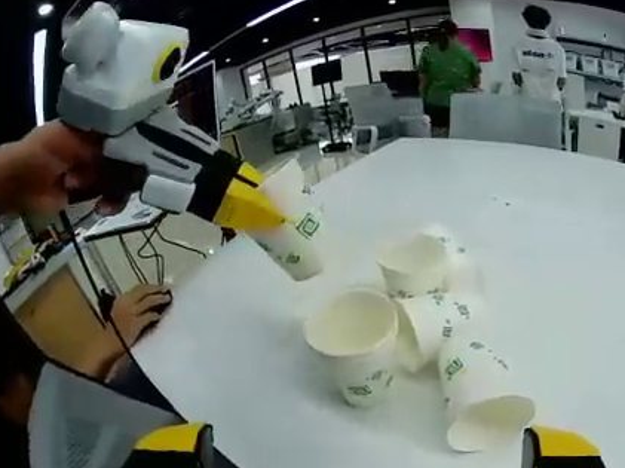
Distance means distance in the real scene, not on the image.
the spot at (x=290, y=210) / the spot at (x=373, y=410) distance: 7.4 in
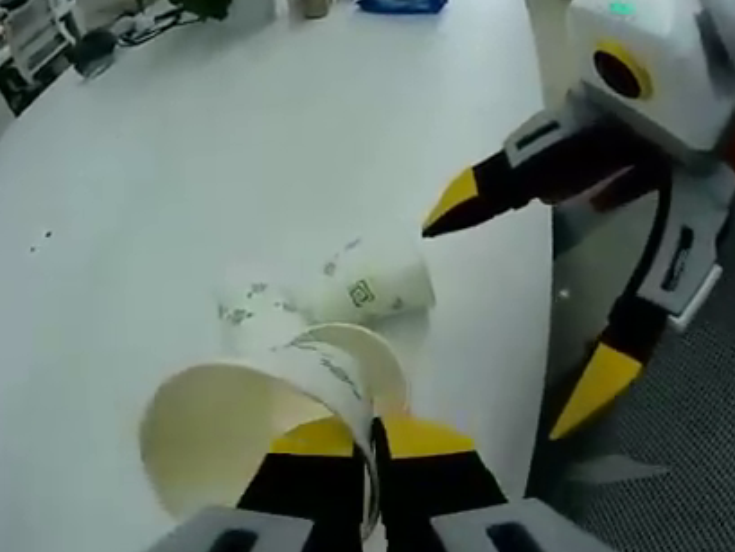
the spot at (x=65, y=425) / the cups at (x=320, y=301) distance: 11.6 in
